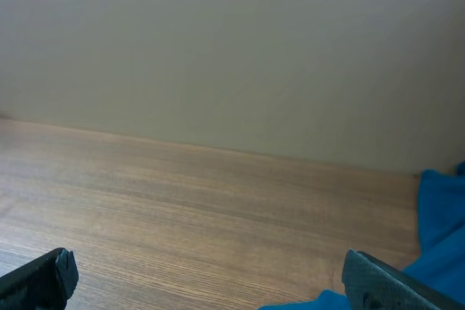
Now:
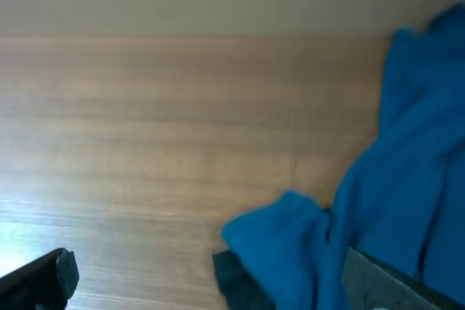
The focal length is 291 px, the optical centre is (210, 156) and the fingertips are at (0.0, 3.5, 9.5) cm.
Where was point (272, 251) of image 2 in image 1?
out of view
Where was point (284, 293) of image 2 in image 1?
out of view
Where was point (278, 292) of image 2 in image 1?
out of view
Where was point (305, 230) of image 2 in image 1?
out of view
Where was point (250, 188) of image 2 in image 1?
[284, 282]
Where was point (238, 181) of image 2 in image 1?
[271, 273]
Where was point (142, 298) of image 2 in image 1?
out of view
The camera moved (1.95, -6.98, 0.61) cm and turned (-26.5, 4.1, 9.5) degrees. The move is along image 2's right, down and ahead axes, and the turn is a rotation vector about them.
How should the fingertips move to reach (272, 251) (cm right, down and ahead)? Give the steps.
Same point in image 1: out of view, so can't triangulate
Depth ≈ 28.6 cm
Right of the camera = (x - centre x) · depth / focal length = (272 - 210) · 28.6 / 291 = 6.1 cm
Down from the camera = (y - centre y) · depth / focal length = (251 - 156) · 28.6 / 291 = 9.3 cm
Offset = (right, down, depth) - fingertips = (6.1, 9.3, 28.6) - (0.0, 3.5, 9.5) = (6.1, 5.8, 19.1) cm
Between the fingers? no
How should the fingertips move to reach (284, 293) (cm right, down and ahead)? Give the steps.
Same point in image 1: out of view, so can't triangulate
Depth ≈ 26.7 cm
Right of the camera = (x - centre x) · depth / focal length = (284 - 210) · 26.7 / 291 = 6.8 cm
Down from the camera = (y - centre y) · depth / focal length = (293 - 156) · 26.7 / 291 = 12.6 cm
Offset = (right, down, depth) - fingertips = (6.8, 12.6, 26.7) - (0.0, 3.5, 9.5) = (6.8, 9.1, 17.2) cm
Between the fingers? no
